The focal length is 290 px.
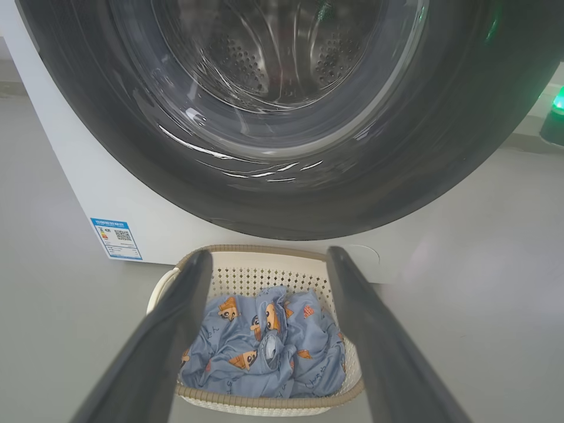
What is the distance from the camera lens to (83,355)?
1.515 feet

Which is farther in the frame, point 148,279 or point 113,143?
point 148,279

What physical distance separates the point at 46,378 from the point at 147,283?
0.204 meters

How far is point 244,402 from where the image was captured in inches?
12.73

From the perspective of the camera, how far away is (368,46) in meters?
0.315

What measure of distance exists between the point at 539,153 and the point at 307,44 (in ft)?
3.982

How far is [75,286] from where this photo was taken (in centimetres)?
54.8

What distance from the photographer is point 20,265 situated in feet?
1.860

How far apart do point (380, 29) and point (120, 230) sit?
0.502 m

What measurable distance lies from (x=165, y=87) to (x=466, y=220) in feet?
2.566

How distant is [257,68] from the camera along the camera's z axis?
36.8cm

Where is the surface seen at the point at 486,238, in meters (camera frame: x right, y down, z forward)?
(0.506, 0.068, 0.729)

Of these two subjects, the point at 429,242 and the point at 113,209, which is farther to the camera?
the point at 429,242

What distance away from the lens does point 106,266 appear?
0.585m

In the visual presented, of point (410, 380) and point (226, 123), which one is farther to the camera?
point (226, 123)

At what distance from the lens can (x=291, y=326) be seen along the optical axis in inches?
17.87

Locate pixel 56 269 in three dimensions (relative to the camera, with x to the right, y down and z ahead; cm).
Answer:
(-45.1, 11.6, 56.9)

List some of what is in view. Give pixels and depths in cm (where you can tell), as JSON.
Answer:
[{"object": "blue label", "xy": [116, 238], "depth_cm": 53.2}, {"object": "open washing machine door", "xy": [313, 202]}]
